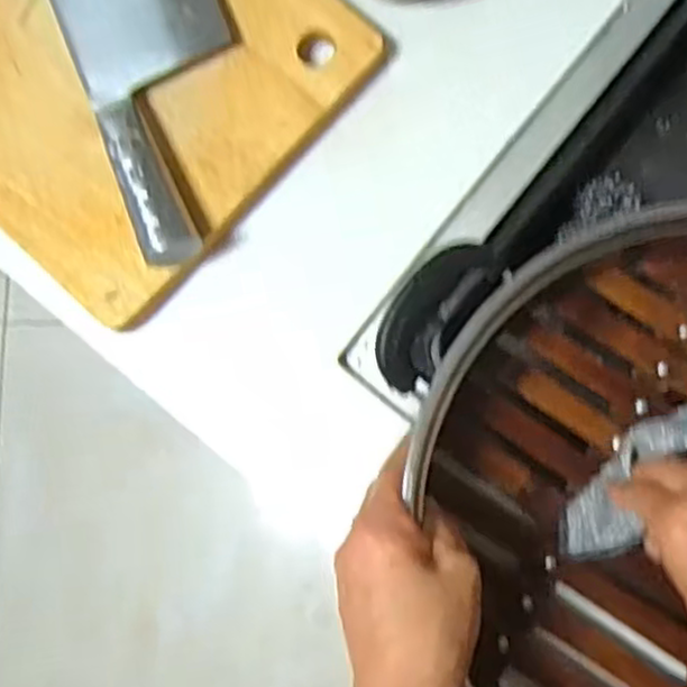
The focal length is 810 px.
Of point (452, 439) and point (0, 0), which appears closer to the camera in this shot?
point (452, 439)

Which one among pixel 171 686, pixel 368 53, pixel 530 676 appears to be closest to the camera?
pixel 530 676

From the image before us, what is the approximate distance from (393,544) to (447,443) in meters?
0.117

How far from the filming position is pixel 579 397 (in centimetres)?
47.8

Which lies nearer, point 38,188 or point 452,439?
point 452,439

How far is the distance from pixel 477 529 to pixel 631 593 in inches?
3.84

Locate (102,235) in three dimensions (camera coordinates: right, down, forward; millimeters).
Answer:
(-150, -68, 531)

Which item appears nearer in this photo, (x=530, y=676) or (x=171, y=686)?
(x=530, y=676)

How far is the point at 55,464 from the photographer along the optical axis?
1368 mm

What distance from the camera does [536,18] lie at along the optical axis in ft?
1.682

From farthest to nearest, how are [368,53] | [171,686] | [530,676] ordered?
[171,686] > [368,53] > [530,676]

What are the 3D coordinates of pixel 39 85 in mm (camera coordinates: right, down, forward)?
(-195, -167, 552)

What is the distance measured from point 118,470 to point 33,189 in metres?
0.884

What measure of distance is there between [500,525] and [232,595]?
0.917 m

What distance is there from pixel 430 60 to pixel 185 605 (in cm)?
104.4

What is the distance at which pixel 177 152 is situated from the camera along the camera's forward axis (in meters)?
0.529

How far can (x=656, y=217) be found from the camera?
0.414 m

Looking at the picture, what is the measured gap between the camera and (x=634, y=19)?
507 mm

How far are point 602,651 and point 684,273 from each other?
9.12 inches

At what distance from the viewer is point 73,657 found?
1.339 metres

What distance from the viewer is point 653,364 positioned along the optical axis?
476mm

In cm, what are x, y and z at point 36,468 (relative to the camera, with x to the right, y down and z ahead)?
(-49.1, 20.4, 136.6)

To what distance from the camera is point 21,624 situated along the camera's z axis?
1354 mm
